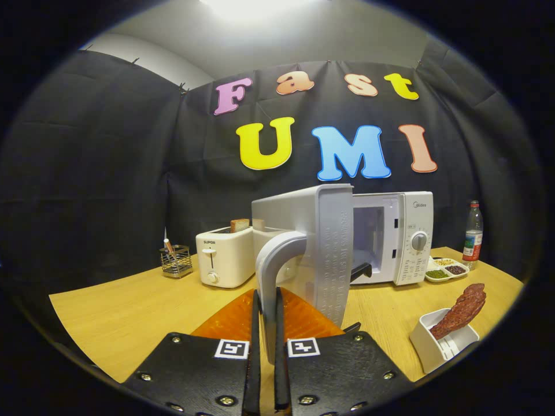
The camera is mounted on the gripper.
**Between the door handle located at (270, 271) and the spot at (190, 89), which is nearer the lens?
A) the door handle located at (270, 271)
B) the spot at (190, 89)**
A

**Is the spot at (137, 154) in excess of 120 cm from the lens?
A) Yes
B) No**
B

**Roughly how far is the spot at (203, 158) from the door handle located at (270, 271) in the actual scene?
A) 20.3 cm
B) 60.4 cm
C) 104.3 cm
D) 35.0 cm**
C

